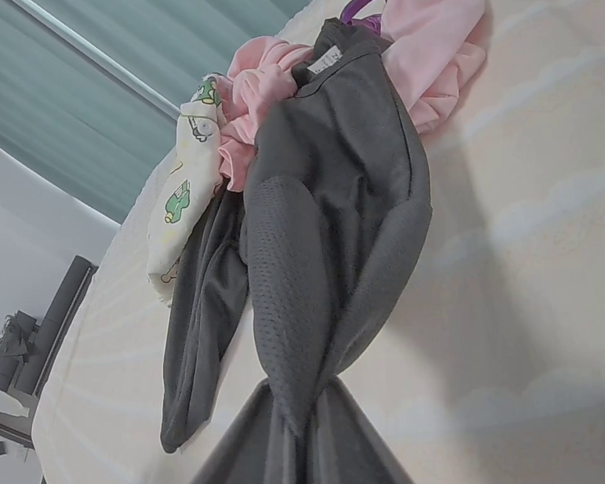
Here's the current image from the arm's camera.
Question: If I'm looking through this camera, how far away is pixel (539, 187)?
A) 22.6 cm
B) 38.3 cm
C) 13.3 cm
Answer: C

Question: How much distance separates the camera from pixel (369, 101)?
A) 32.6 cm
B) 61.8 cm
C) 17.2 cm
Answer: C

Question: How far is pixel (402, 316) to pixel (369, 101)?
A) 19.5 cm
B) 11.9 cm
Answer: B

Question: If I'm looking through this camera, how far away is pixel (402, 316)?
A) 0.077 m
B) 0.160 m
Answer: B

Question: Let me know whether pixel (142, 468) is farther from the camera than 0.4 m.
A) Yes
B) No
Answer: B

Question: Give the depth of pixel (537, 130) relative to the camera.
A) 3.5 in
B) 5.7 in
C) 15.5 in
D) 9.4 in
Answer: B

